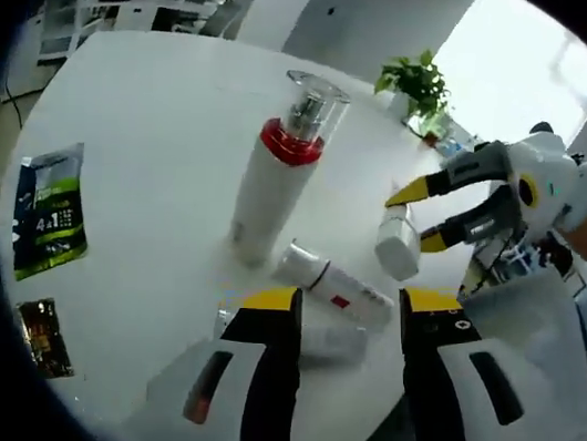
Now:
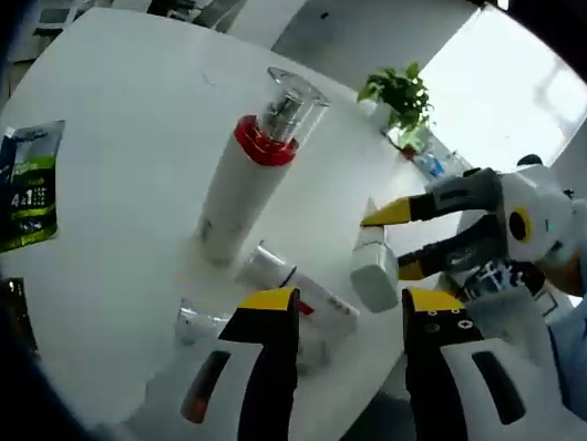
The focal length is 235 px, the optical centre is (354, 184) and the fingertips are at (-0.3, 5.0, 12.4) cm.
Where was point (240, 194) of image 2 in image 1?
[270, 195]
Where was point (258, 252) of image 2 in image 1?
[291, 249]
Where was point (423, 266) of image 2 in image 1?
[444, 237]
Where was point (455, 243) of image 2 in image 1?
[474, 214]
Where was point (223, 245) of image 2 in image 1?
[255, 246]
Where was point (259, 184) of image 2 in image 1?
[288, 184]
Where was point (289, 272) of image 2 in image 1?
[323, 267]
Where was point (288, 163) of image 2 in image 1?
[315, 161]
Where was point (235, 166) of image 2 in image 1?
[263, 169]
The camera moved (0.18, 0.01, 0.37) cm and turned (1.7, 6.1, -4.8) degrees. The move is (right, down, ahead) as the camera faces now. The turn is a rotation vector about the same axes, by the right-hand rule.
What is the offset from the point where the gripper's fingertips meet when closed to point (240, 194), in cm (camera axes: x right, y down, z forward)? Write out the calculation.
In image 1: (270, 195)
Lens distortion: small
With the camera's turn undone = (270, 195) rotated by (-1.7, -6.1, 4.8) degrees = (239, 194)
Disparity in x = 239 - 240 = -1 px, too small to triangulate
Depth ≈ 14.1 cm
Right of the camera ≈ -7.4 cm
Down from the camera ≈ 0.7 cm
Offset = (right, down, depth) - fingertips = (-7.4, 0.7, 14.1) - (-0.3, 5.0, 12.4) = (-7.1, -4.3, 1.7) cm
Between the fingers? no
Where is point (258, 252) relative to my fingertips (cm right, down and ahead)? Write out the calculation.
In image 1: (291, 249)
Lens distortion: small
With the camera's turn undone = (291, 249) rotated by (-1.7, -6.1, 4.8) degrees = (257, 252)
Disparity in x = 257 - 258 = -1 px, too small to triangulate
Depth ≈ 19.3 cm
Right of the camera ≈ -8.6 cm
Down from the camera ≈ 6.1 cm
Offset = (right, down, depth) - fingertips = (-8.6, 6.1, 19.3) - (-0.3, 5.0, 12.4) = (-8.3, 1.1, 6.9) cm
Between the fingers? no
